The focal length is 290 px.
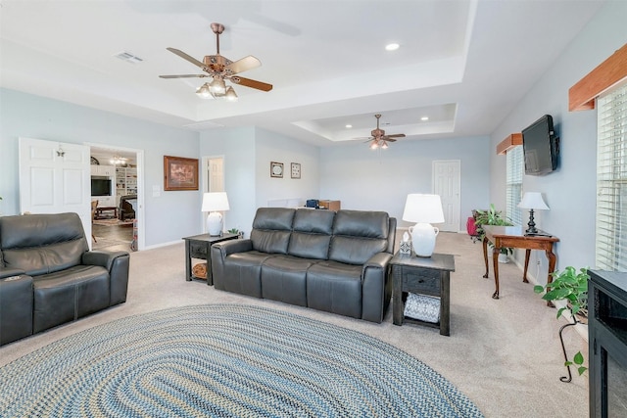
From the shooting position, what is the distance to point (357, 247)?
10.4 ft

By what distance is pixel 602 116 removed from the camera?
85.4 inches

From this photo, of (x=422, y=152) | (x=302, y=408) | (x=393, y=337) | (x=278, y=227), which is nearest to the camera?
(x=302, y=408)

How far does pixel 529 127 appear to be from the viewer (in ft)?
11.2

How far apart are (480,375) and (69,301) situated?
3319 mm

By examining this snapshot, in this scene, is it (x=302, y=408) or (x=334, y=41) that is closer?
(x=302, y=408)

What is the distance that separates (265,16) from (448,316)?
10.4 ft

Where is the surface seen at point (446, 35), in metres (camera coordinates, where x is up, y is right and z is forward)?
(1.87, 1.43, 3.14)

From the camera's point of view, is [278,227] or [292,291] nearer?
[292,291]

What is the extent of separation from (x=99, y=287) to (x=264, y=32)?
305 centimetres

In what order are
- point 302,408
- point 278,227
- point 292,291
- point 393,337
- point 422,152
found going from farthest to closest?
1. point 422,152
2. point 278,227
3. point 292,291
4. point 393,337
5. point 302,408

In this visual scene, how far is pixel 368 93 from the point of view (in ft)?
13.8

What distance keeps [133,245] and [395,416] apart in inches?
228

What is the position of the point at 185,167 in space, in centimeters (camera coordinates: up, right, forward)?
(93, -288, 657)

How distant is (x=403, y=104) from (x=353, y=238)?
260 cm

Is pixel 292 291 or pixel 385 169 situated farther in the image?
pixel 385 169

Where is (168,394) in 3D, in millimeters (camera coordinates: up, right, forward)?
(-1080, -843, 1703)

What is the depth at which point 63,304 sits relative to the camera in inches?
99.9

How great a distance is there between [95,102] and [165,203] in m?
2.25

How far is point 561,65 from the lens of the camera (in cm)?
286

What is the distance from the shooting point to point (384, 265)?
2613 mm

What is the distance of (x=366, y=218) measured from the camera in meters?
3.29

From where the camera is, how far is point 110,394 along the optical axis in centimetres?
169
